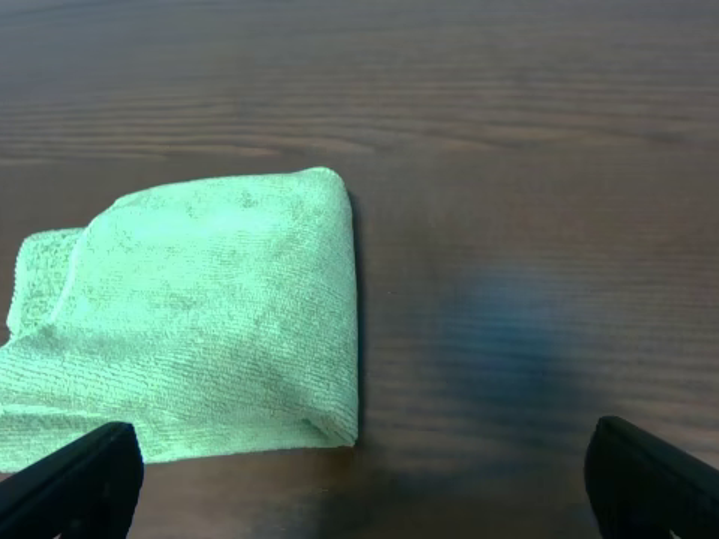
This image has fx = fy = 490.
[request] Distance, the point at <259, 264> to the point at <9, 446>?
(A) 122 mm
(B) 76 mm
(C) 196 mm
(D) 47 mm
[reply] A
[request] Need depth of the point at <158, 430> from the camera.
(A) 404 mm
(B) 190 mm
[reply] B
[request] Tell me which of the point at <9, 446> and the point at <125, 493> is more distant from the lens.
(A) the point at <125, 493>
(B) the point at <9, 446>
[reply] B
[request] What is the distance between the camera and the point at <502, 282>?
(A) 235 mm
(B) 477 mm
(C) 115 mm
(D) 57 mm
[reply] A
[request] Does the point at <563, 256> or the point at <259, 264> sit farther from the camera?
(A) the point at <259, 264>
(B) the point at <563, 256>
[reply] B
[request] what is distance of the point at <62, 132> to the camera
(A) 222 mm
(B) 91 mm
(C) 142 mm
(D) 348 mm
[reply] D
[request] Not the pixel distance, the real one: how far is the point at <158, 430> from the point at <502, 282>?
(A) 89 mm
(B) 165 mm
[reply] B
